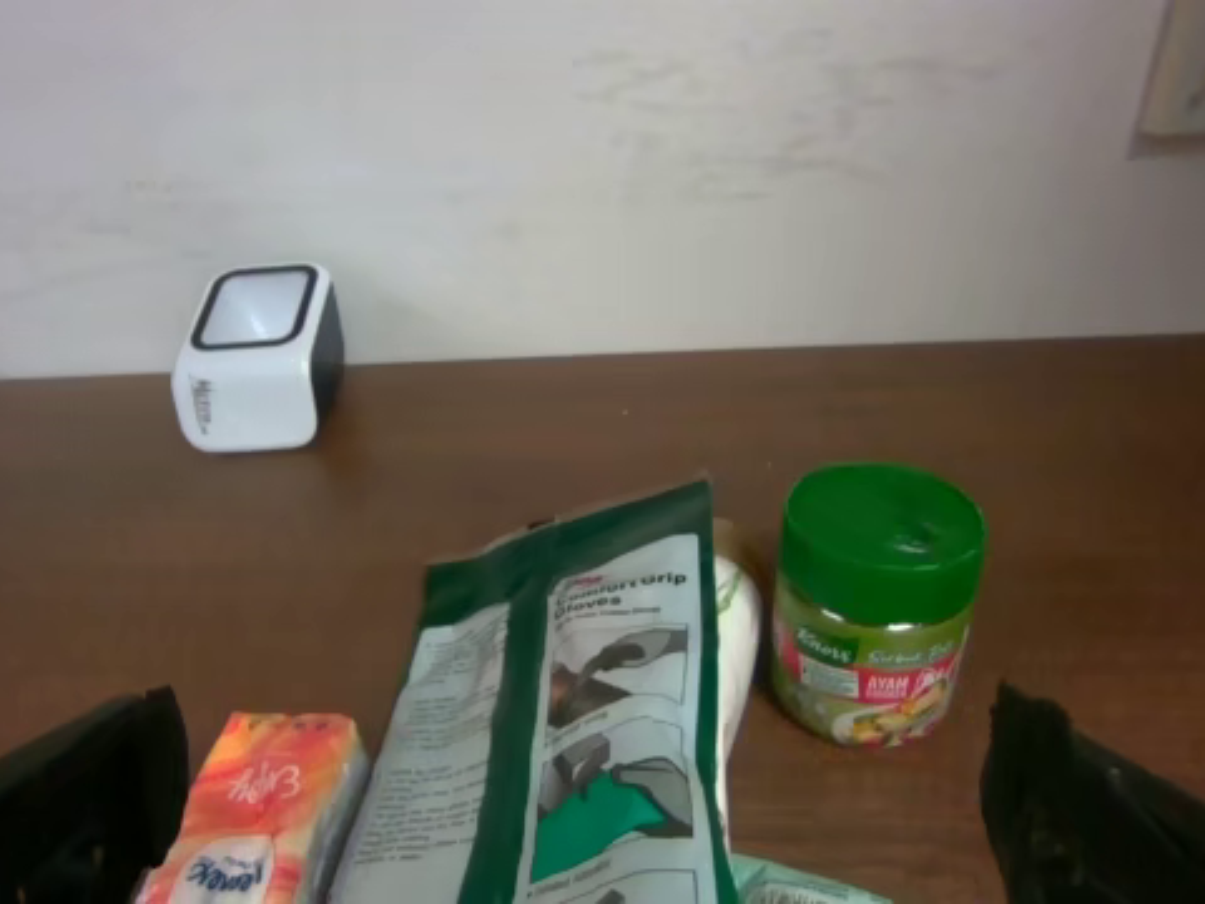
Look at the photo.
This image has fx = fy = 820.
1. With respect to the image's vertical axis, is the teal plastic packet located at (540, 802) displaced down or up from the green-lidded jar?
Down
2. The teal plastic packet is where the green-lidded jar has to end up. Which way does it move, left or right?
Left
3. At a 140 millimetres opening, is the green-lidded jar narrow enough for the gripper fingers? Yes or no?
Yes
